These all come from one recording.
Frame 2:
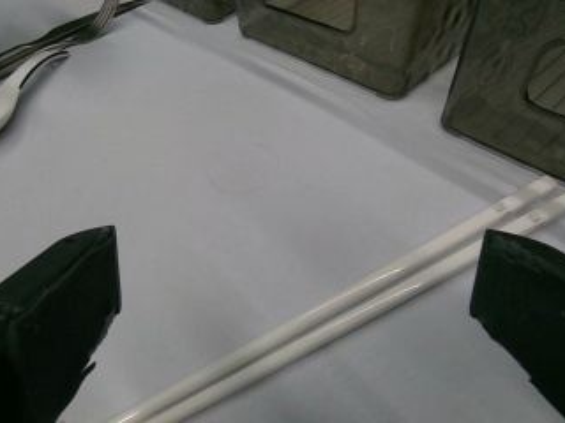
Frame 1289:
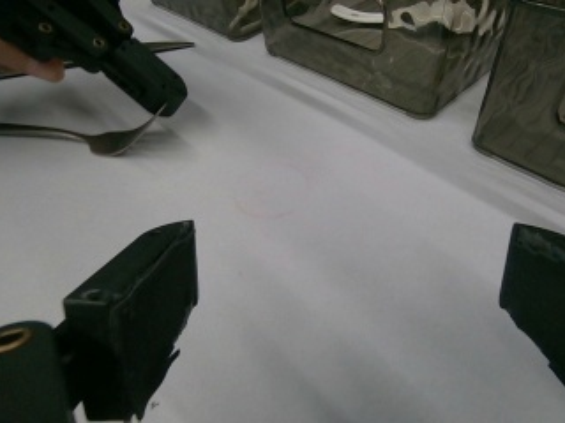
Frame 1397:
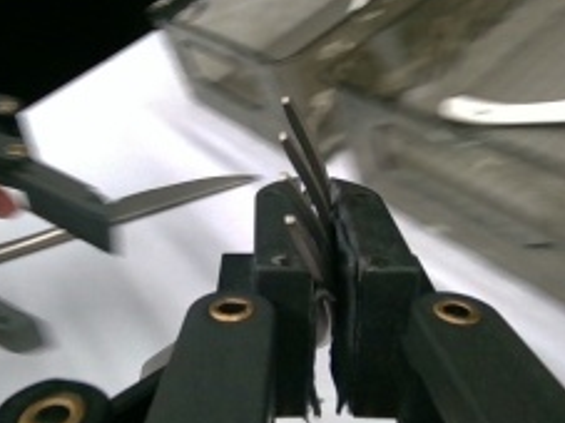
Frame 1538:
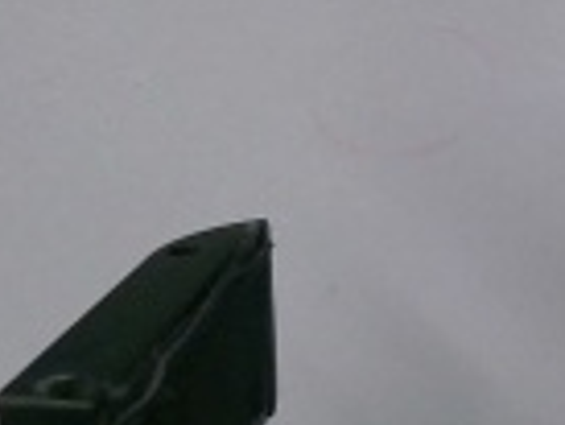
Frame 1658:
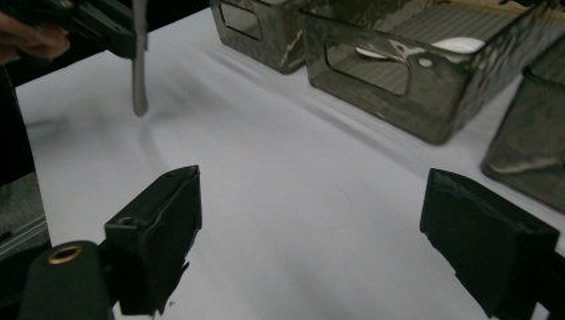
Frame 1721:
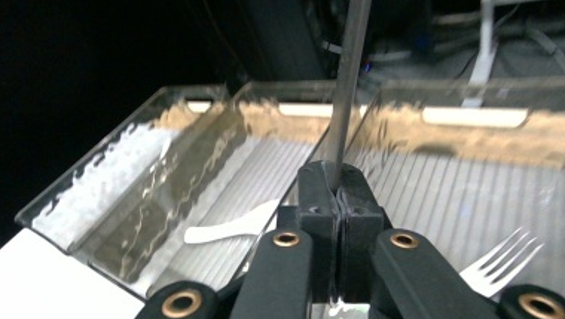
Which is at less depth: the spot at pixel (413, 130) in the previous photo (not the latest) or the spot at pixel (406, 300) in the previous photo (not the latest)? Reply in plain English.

Closer: the spot at pixel (406, 300) in the previous photo (not the latest)

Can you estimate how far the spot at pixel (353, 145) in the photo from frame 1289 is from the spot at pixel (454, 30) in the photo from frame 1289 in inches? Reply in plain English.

Looks like 3.0 inches.

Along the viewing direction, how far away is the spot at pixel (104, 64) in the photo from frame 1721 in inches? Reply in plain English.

Somewhere near 32.2 inches.

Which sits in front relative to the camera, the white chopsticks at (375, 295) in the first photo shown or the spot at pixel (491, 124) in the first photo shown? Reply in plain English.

It looks like the white chopsticks at (375, 295) in the first photo shown is nearer.

